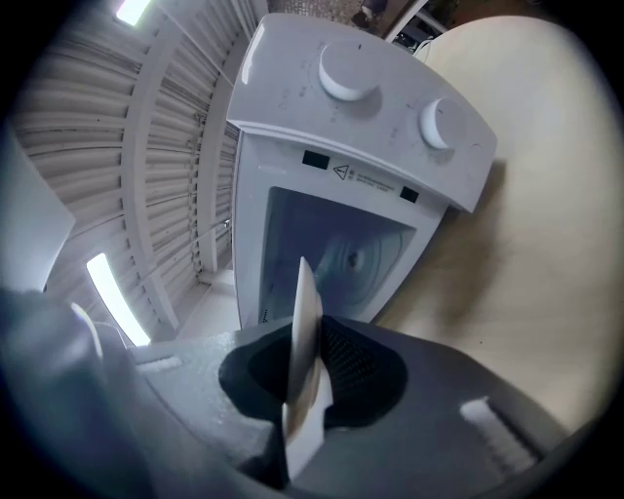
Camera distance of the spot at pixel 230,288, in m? about 2.978 meters
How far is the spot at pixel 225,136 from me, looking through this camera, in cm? about 252.6 centimeters
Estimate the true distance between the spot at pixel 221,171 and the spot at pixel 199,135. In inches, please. about 45.9 inches
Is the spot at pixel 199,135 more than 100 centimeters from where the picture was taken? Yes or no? yes
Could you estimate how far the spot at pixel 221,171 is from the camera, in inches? about 114.1 inches
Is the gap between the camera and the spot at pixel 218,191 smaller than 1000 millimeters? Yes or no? no
